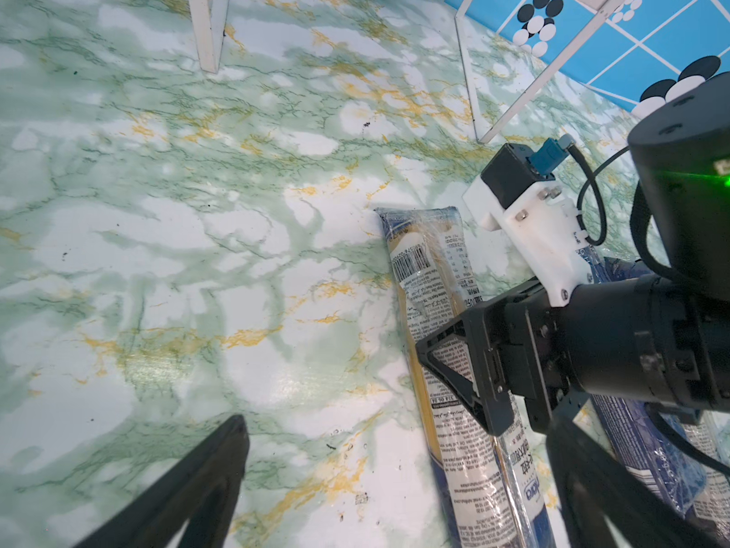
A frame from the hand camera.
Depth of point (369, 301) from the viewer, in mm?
254 mm

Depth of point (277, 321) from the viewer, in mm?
229 mm

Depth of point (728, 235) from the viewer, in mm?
86 mm

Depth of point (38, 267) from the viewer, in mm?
199 mm

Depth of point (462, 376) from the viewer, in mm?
196 mm

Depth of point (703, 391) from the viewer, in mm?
113 mm

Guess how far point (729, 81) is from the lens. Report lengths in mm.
92 mm

